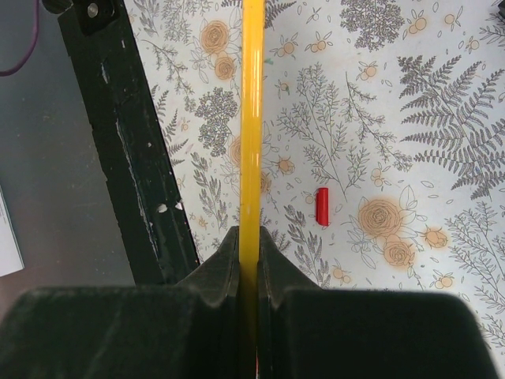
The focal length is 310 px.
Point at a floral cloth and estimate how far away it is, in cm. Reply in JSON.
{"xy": [384, 90], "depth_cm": 31.5}
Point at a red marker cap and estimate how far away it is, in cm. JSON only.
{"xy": [321, 197], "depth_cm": 34.2}
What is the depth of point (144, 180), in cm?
44.2
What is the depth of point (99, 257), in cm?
49.1
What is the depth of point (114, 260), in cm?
47.8
